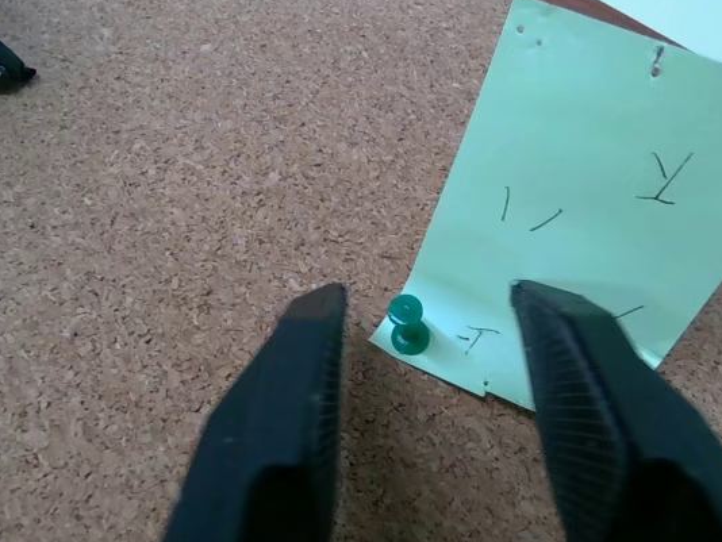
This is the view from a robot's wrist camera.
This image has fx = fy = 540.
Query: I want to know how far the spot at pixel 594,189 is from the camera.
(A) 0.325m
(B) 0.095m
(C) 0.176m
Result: B
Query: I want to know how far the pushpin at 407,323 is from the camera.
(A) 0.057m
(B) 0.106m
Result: B
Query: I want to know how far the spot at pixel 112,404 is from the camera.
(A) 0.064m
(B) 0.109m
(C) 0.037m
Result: B
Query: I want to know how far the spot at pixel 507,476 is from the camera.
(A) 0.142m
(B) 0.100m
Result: B
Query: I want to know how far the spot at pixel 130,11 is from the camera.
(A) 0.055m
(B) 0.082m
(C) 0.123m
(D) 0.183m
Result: D
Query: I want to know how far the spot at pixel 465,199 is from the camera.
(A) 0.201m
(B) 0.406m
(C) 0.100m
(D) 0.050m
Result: C
